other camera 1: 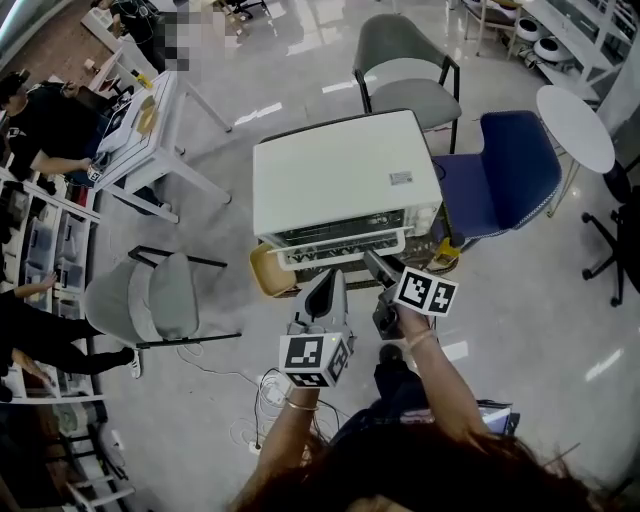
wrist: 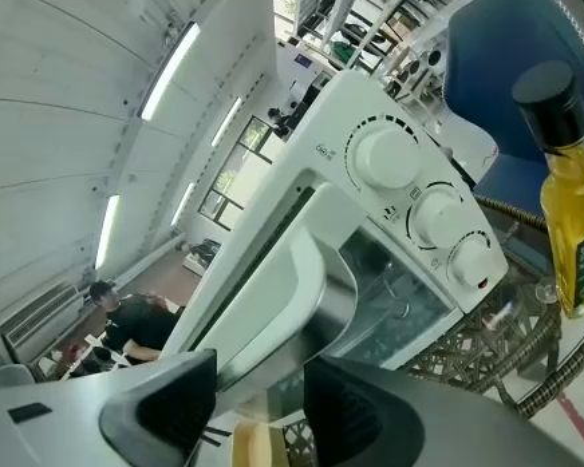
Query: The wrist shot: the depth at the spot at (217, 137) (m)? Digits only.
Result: 4.10
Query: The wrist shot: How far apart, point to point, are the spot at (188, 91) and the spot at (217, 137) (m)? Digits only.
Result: 1.41
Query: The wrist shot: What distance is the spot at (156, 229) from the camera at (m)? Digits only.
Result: 4.04
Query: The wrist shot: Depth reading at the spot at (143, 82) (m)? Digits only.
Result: 1.75
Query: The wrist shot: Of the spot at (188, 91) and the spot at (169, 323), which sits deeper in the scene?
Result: spot at (188, 91)
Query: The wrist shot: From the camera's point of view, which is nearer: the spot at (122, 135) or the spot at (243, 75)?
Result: spot at (122, 135)
